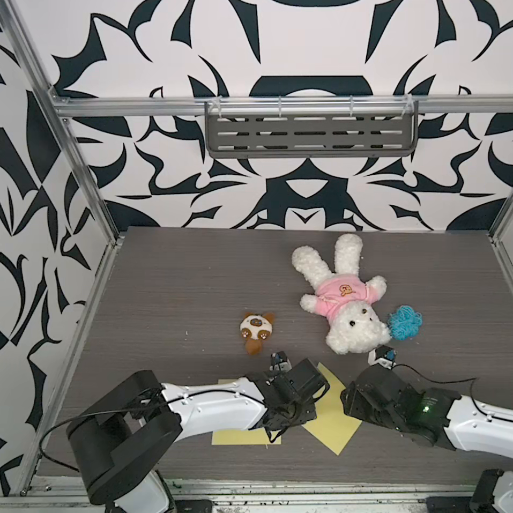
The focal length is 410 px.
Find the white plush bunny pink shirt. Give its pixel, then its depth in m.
(349, 303), 0.952 m
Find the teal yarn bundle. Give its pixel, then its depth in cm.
(404, 323), 99.8 cm
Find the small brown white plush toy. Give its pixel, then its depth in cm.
(254, 328), 98.3 cm
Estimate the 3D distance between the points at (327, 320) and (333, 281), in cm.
10.1
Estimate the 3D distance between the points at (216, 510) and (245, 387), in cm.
32.3
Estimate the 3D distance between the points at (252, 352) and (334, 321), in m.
0.21
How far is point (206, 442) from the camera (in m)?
0.84
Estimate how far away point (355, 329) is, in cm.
92.1
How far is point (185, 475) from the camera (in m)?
0.81
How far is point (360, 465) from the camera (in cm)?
82.2
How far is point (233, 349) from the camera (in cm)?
97.8
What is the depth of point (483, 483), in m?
0.68
